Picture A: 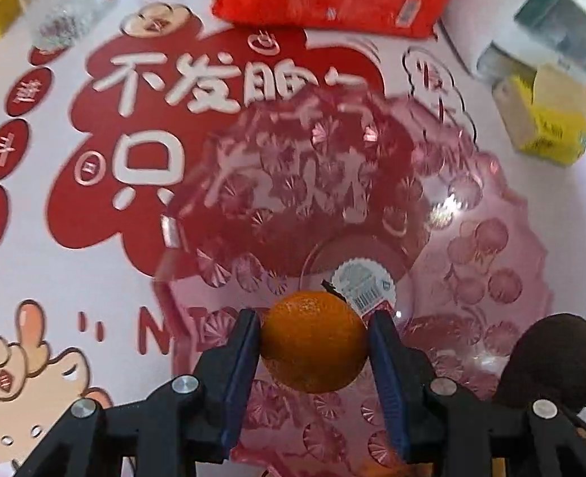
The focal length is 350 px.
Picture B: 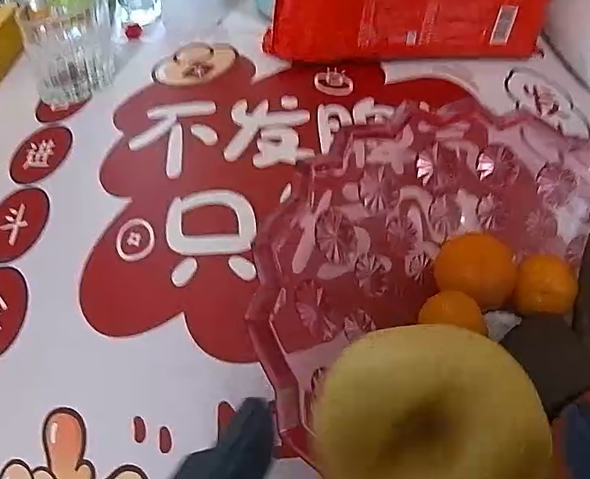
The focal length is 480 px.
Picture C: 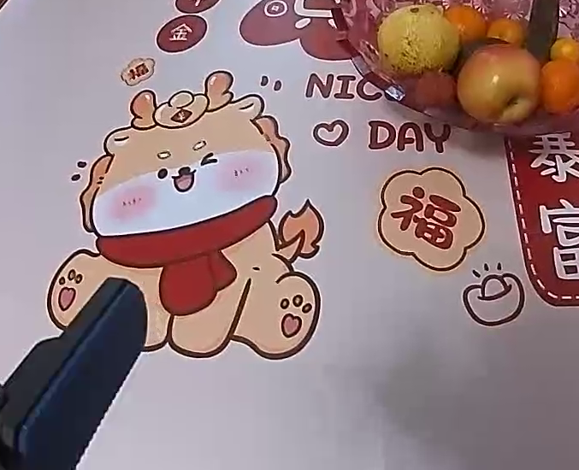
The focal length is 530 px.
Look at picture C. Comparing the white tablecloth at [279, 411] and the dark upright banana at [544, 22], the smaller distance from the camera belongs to the white tablecloth.
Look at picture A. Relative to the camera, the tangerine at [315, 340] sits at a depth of 105 mm.
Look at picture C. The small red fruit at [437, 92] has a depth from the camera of 381 mm.
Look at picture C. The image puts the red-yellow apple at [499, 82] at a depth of 340 mm.
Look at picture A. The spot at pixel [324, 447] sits 166 mm from the camera.
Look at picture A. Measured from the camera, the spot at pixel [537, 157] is 381 mm away.
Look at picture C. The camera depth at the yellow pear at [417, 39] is 373 mm.
